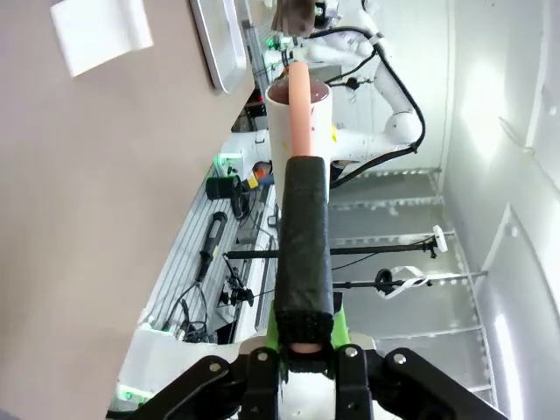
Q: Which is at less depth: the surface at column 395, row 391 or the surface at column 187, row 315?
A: the surface at column 395, row 391
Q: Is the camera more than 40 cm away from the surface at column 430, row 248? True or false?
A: true
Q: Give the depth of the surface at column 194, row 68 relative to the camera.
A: 63.6 cm
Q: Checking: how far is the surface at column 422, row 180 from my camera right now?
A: 418.8 cm
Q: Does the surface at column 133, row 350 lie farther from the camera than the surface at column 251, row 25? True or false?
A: false
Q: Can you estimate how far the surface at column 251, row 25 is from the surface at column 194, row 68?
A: 142.3 cm
